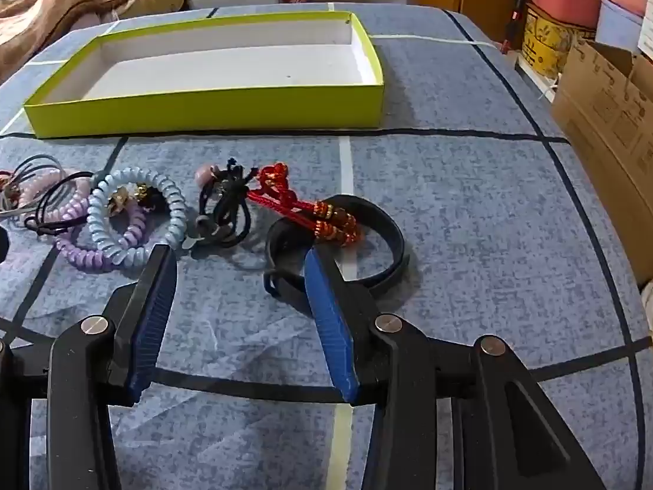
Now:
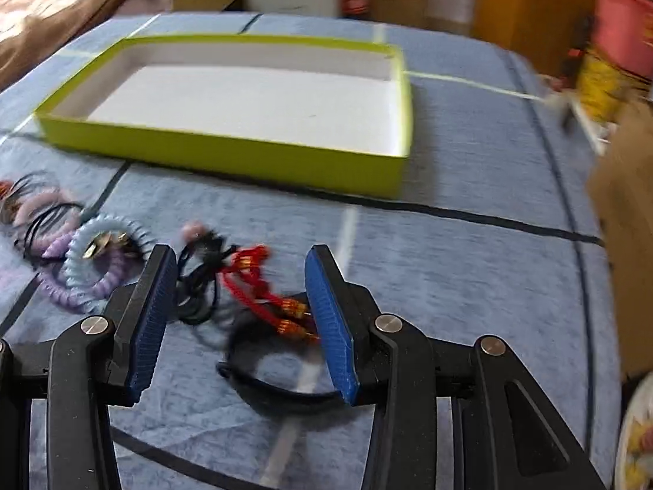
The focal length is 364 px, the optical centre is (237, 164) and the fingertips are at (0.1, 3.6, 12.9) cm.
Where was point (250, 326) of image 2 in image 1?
[287, 233]
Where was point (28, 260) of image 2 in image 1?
[43, 234]
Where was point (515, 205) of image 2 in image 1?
[485, 120]
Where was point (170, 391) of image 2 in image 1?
[220, 319]
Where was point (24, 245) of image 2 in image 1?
[35, 220]
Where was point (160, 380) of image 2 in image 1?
[206, 311]
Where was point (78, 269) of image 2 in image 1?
[103, 223]
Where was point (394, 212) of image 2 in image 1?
[381, 137]
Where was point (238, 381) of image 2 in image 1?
[291, 285]
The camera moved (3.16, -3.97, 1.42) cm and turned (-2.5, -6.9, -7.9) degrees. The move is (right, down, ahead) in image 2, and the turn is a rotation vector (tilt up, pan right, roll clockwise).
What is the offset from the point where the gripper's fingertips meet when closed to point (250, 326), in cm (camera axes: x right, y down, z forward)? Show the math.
In image 1: (287, 233)
Lens distortion: too large to triangulate
Estimated depth ≈ 14.7 cm
Right of the camera ≈ 0.5 cm
Down from the camera ≈ 7.0 cm
Offset = (right, down, depth) - fingertips = (0.5, 7.0, 14.7) - (0.1, 3.6, 12.9) = (0.4, 3.4, 1.8) cm
If I closed now, would that point be between the fingertips? no
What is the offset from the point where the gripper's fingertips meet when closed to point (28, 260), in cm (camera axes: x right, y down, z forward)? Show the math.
In image 1: (43, 234)
Lens distortion: too large to triangulate
Estimated depth ≈ 18.4 cm
Right of the camera ≈ -12.4 cm
Down from the camera ≈ 5.7 cm
Offset = (right, down, depth) - fingertips = (-12.4, 5.7, 18.4) - (0.1, 3.6, 12.9) = (-12.5, 2.1, 5.5) cm
If I closed now, would that point be between the fingertips? no
